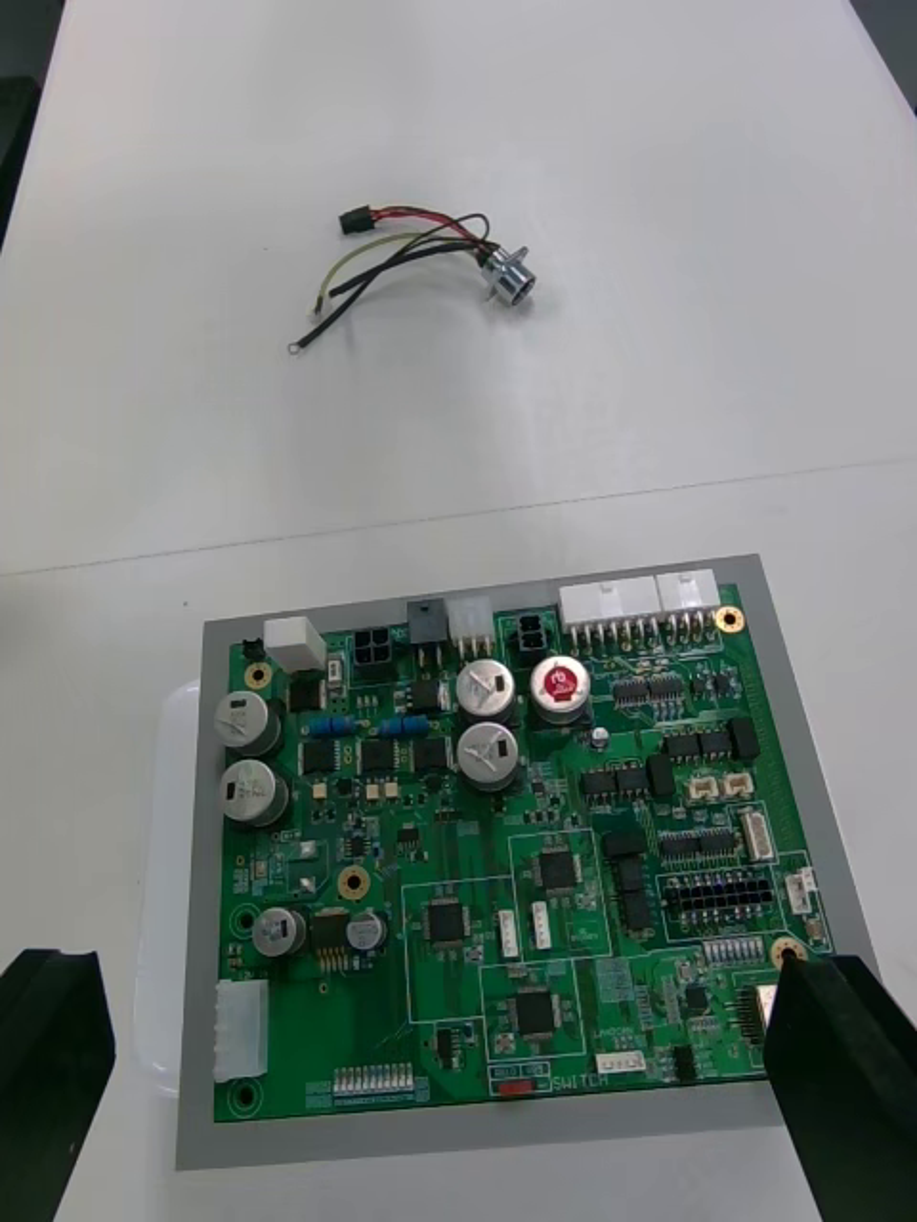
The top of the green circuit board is 6.0 inches above the table.
